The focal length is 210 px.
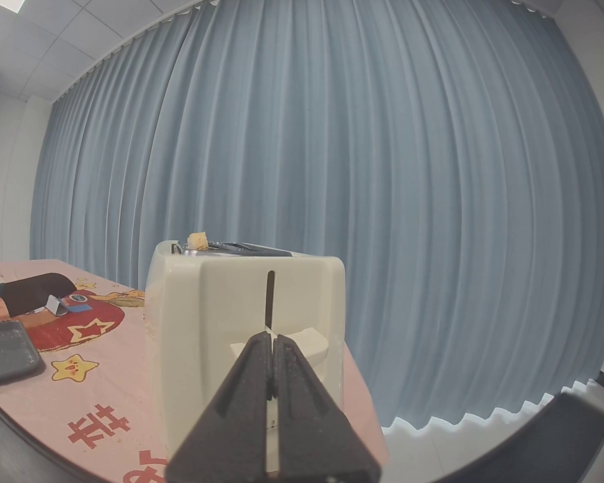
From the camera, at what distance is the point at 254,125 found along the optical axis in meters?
0.954

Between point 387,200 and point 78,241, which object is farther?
point 78,241

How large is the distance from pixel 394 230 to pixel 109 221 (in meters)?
1.750

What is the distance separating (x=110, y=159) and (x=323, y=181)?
5.223 ft

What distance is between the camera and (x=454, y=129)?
790mm

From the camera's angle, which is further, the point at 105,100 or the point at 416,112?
the point at 105,100

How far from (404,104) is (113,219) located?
1866 mm

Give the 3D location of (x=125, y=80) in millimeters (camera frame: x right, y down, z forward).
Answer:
(-1499, -1404, 1136)

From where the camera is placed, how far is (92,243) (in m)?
1.171

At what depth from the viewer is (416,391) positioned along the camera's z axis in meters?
0.854

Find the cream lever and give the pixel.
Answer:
(309,340)

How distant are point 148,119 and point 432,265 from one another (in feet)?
6.067

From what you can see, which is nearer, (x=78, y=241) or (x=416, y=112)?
(x=416, y=112)

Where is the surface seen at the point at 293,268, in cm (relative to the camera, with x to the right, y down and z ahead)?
(-0.4, 1.5, 11.9)

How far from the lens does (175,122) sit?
1038 millimetres

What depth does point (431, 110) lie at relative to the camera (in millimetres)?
814

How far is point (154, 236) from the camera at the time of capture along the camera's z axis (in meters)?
1.023

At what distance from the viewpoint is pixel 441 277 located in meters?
0.838
